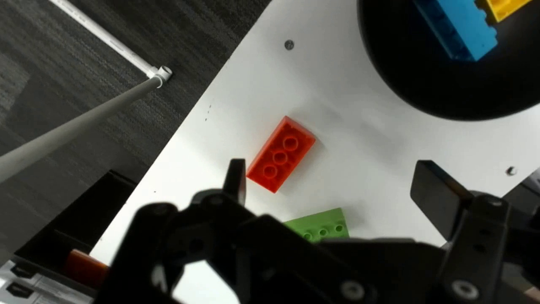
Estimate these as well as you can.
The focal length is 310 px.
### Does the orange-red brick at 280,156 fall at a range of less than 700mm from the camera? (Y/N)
Y

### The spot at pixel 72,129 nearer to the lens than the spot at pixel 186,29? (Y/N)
Y

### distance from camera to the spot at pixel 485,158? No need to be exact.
298mm

